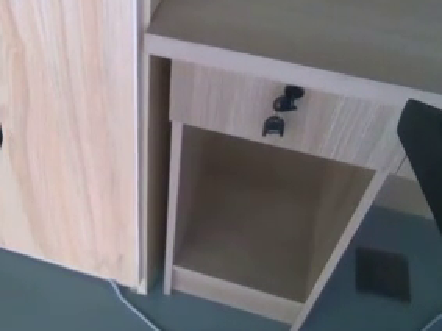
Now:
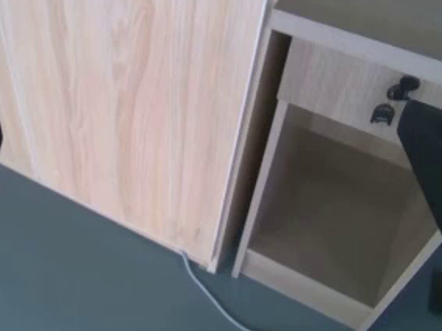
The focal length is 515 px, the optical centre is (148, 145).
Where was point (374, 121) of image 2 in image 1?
[266, 133]
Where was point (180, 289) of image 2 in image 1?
[113, 318]
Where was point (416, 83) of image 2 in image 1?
[300, 92]
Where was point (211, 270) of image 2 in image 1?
[142, 292]
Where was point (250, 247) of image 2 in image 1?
[176, 264]
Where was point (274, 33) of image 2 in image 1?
[152, 57]
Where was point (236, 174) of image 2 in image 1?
[145, 198]
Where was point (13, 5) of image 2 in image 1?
out of view
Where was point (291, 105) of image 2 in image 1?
[185, 125]
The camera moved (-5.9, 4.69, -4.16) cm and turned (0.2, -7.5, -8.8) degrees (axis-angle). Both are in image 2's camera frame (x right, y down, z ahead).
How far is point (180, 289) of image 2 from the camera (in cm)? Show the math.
Match in image 1: (113, 318)
Lens distortion: small
Without the rotation = (113, 318) rotated by (-0.2, 7.5, 8.8) degrees = (154, 317)
Parallax in y = 317 - 289 = 28 px
Pixels from centre = 317 - 145 = 172 px
Depth = (focal length * move down - pixels from centre * move ahead) / parallax = (515 * 4.69 - 172 * (-4.16)) / 28 = (2415.35 - (-715.52)) / 28 = 3130.87 / 28 = 111.8 cm
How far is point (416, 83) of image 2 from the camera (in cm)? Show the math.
Match in image 1: (300, 92)
Lens distortion: small
Without the rotation = (300, 92) rotated by (-0.2, 7.5, 8.8) degrees = (383, 122)
Parallax in y = 122 - 83 = 39 px
Pixels from centre = 122 - 145 = -23 px
Depth = (focal length * move down - pixels from centre * move ahead) / parallax = (515 * 4.69 - (-23) * (-4.16)) / 39 = (2415.35 - 95.68) / 39 = 2319.67 / 39 = 59.5 cm
